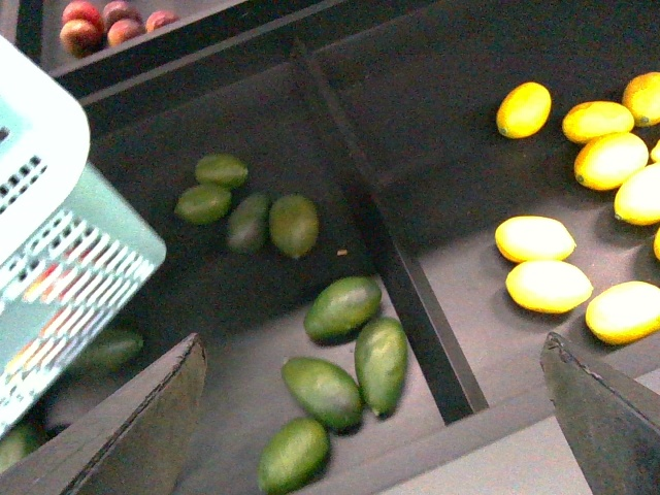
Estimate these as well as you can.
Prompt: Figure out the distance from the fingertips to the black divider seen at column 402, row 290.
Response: 39.3 centimeters

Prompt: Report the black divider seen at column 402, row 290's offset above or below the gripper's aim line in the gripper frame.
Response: 21.2 centimeters down

